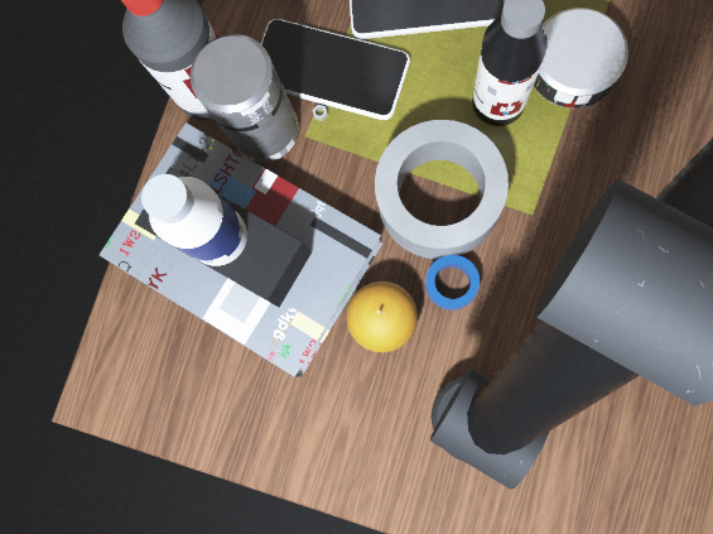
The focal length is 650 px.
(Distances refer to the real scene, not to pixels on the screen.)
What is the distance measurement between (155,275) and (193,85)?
0.173 m

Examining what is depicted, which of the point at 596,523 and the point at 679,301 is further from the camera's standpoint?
the point at 596,523

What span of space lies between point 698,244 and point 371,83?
46.7cm

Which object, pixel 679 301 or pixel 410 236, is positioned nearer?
pixel 679 301

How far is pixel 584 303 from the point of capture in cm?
20.8

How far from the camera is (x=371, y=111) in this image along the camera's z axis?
0.624 meters

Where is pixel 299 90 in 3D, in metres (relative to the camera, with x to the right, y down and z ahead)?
(-0.054, -0.169, 0.635)

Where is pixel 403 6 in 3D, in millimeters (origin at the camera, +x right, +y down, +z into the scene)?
(46, -252, 640)

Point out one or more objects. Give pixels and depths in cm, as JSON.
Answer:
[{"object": "book", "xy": [223, 298], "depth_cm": 58.1}, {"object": "can", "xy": [245, 96], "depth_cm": 51.5}, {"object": "bottle", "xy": [165, 34], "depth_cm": 52.1}]

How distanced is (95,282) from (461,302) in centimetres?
129.2

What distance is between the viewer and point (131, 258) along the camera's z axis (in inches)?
23.46

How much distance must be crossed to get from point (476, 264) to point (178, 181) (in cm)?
28.5

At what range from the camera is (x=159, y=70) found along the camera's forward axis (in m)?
0.550

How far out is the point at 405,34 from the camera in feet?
2.112

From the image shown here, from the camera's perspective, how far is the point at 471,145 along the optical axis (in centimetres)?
56.7

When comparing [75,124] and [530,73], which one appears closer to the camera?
[530,73]

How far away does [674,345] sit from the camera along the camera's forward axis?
201mm

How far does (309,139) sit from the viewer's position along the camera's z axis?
0.634m
